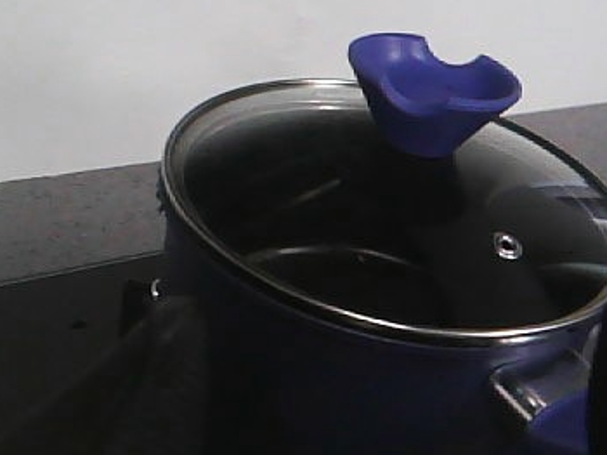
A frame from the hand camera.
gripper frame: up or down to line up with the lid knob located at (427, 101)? down
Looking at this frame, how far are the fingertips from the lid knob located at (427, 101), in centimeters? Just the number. 17.5
